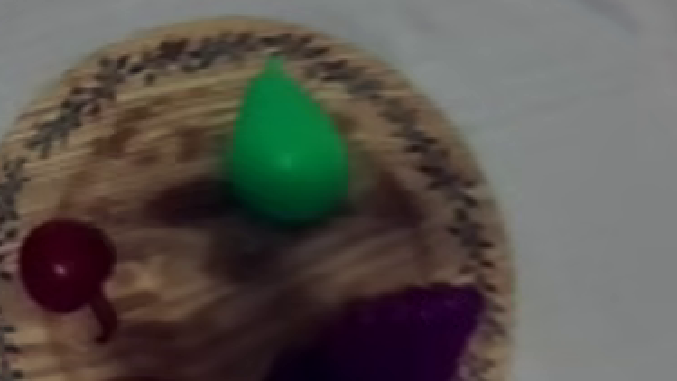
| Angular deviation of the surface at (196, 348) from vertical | 88 degrees |
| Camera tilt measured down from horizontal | 74 degrees |
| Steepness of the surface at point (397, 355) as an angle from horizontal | 4 degrees |
